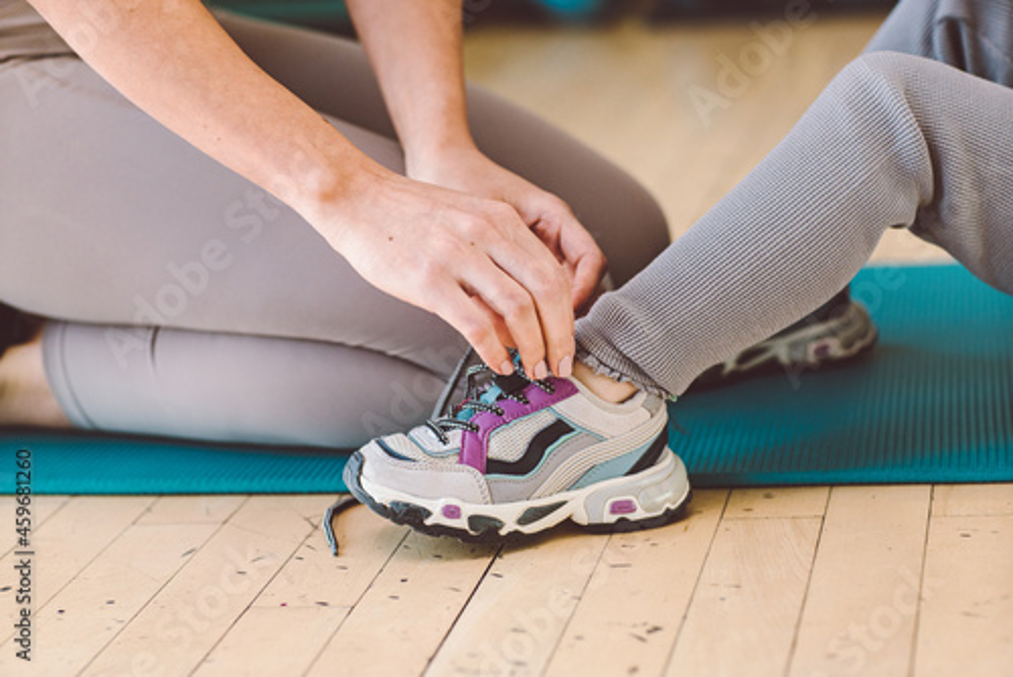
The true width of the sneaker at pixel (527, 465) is 0.3 feet.
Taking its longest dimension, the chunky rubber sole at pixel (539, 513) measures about 0.7 feet.
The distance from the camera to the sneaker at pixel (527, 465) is 4.0 feet.
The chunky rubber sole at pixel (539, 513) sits 4.0 feet from the camera.
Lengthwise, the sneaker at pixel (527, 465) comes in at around 0.7 feet.
